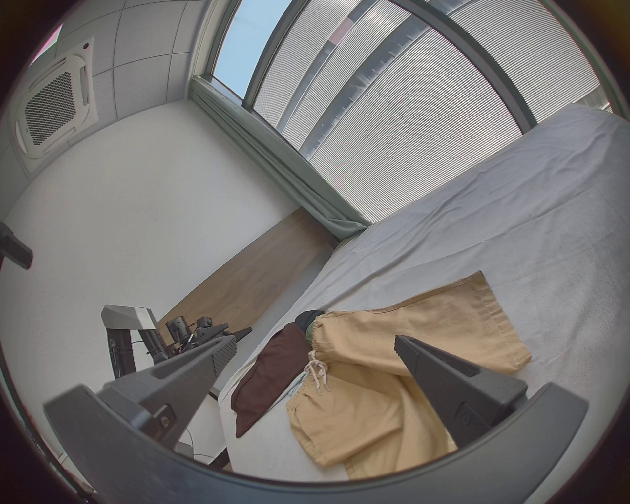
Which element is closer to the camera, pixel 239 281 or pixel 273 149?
pixel 239 281

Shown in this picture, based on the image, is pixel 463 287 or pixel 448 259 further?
pixel 448 259

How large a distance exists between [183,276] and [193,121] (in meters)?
1.62

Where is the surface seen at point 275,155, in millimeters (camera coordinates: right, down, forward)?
(-319, -787, 1249)

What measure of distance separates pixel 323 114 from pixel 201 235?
119.6cm

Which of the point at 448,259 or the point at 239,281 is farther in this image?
the point at 239,281

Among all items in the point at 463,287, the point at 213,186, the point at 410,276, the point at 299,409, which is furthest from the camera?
the point at 213,186

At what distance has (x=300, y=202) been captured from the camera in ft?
4.47

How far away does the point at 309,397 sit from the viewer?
32.9cm

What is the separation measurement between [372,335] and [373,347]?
49 millimetres

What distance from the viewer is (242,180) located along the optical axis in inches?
52.16

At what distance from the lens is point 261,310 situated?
99.2 cm

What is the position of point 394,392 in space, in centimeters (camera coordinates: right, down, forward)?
(13.2, 23.3, 21.5)

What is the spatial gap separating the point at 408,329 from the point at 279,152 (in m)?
1.41

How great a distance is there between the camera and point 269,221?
131.8 centimetres

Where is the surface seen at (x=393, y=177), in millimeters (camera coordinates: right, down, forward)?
(530, -504, 1030)

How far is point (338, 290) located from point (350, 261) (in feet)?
0.81

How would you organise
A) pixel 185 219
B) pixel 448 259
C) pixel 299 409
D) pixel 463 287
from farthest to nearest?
pixel 185 219, pixel 448 259, pixel 299 409, pixel 463 287

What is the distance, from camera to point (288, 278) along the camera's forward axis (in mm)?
1164

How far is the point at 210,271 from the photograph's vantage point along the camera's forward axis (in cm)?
95.6

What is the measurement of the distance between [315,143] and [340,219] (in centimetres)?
62.6

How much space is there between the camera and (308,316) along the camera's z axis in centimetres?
63.4

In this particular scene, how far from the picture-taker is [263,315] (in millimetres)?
1018
